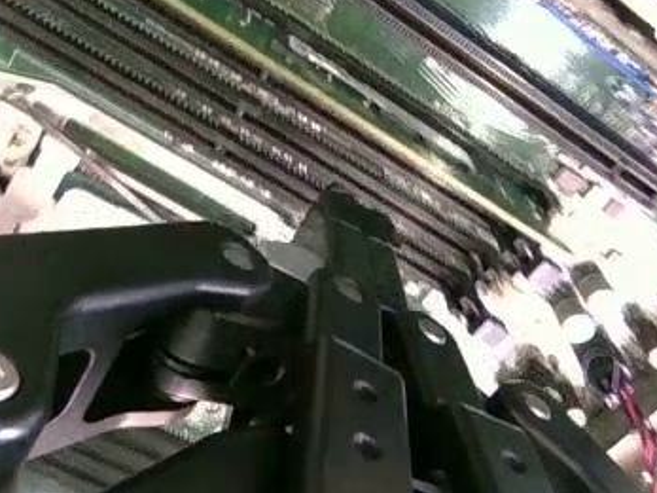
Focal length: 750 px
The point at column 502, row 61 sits 6.5 inches from the camera.
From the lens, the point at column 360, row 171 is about 7.2 inches away.
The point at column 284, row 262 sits 5.0 inches from the camera.
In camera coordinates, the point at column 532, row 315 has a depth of 8.2 inches.
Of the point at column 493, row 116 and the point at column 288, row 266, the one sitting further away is the point at column 493, row 116.
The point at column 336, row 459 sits 3.0 inches from the camera.
